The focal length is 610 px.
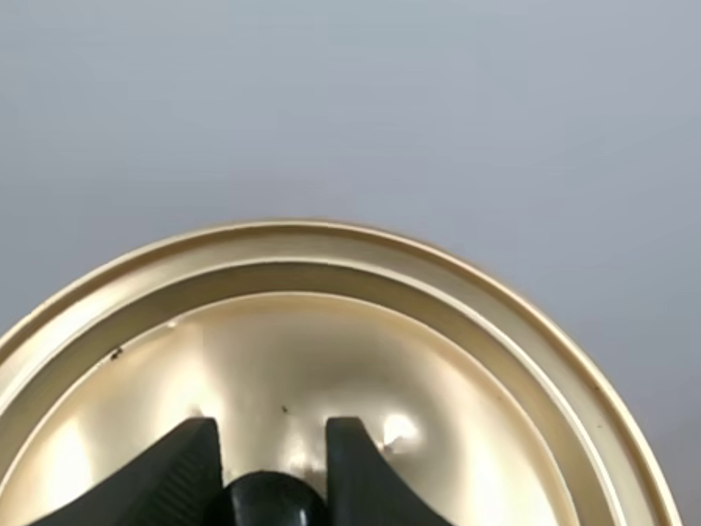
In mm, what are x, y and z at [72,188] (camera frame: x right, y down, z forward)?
(-140, -38, 304)

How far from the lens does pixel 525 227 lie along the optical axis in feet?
1.165

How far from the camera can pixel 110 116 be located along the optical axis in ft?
0.966

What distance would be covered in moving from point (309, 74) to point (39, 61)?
0.414 feet

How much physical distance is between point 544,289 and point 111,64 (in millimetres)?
272

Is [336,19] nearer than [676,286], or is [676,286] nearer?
[336,19]

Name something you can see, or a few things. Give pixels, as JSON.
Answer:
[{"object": "lid", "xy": [297, 353]}]

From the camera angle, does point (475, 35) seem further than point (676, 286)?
No

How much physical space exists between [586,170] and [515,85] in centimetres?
6.7

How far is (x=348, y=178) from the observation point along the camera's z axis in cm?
32.6

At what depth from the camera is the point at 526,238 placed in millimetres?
358

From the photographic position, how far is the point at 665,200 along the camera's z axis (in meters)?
0.362

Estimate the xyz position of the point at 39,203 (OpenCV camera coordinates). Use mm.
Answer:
(-158, -30, 305)

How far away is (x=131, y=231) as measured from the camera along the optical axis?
319mm

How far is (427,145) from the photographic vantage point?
32.7 centimetres

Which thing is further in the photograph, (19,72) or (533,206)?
(533,206)

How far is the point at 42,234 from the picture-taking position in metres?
0.313

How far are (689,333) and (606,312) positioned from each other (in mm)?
70
